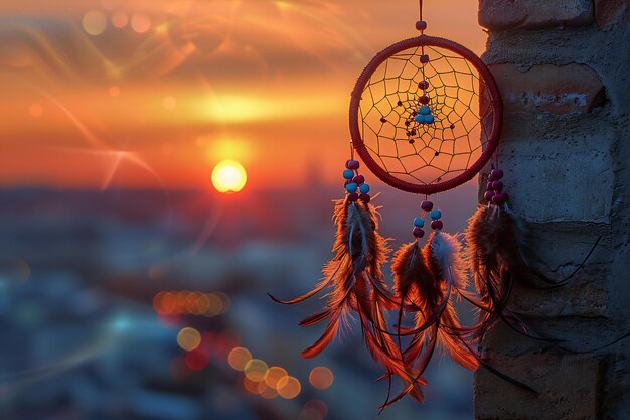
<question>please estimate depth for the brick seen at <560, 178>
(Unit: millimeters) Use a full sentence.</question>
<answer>The distance between the lens and the brick seen at <560, 178> is 1069 mm.</answer>
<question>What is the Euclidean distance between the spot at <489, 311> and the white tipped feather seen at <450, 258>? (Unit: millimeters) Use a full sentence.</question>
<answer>In the real scene, the spot at <489, 311> and the white tipped feather seen at <450, 258> are separated by 60 mm, point to point.</answer>
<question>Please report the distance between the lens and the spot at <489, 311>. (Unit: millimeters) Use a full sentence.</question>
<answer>The distance from the camera to the spot at <489, 311> is 1079 mm.</answer>
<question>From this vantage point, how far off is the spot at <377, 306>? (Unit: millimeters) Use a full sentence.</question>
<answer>By my estimate, the spot at <377, 306> is 1127 mm from the camera.</answer>
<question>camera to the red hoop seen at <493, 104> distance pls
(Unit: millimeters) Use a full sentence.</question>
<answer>In camera coordinates, the red hoop seen at <493, 104> has a depth of 1072 mm.</answer>
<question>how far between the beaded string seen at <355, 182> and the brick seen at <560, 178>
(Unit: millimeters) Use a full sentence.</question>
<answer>The Euclidean distance from the beaded string seen at <355, 182> to the brick seen at <560, 178> measures 191 mm.</answer>
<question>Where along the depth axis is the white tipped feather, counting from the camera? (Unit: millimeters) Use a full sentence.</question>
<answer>From the viewpoint of this photo, the white tipped feather is 1100 mm away.</answer>
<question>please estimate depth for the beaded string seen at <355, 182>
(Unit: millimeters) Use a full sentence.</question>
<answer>The scene depth at the beaded string seen at <355, 182> is 1148 mm.</answer>
